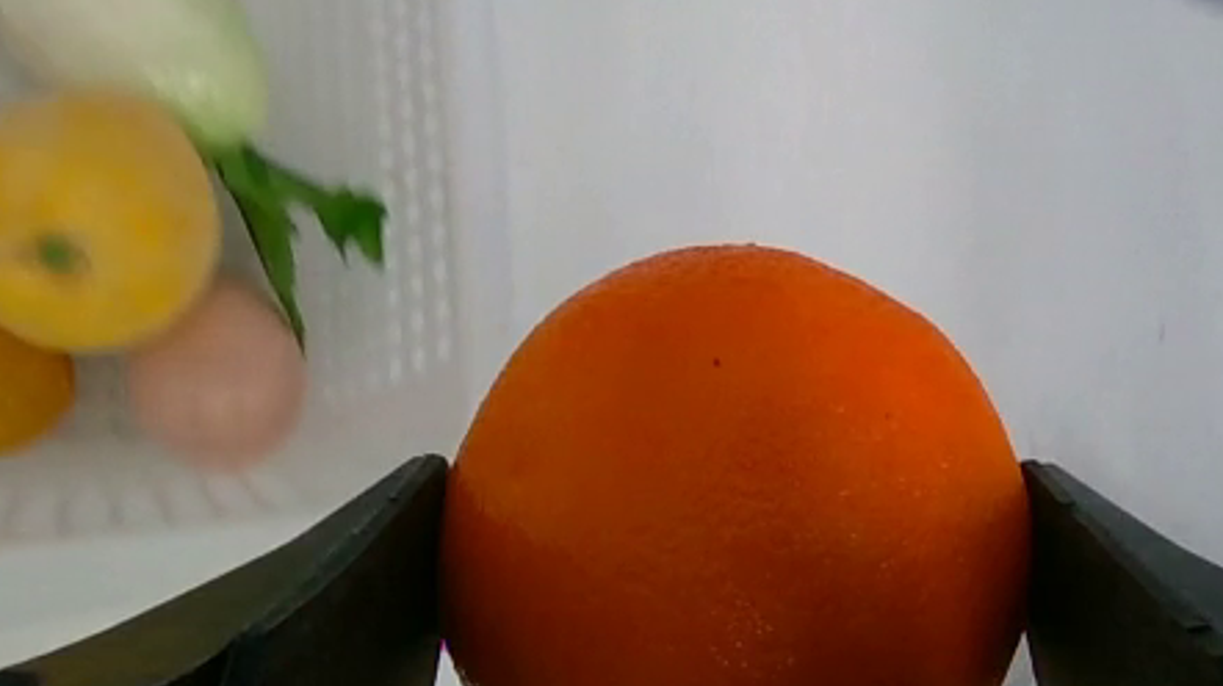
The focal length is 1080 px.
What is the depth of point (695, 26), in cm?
46.3
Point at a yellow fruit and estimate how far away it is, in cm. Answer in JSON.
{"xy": [81, 225], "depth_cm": 25.6}
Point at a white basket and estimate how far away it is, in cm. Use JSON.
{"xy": [399, 98], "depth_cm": 31.7}
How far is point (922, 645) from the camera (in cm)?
10.9
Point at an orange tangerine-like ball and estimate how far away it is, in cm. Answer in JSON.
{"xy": [737, 543], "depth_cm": 10.5}
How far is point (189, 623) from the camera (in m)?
0.09
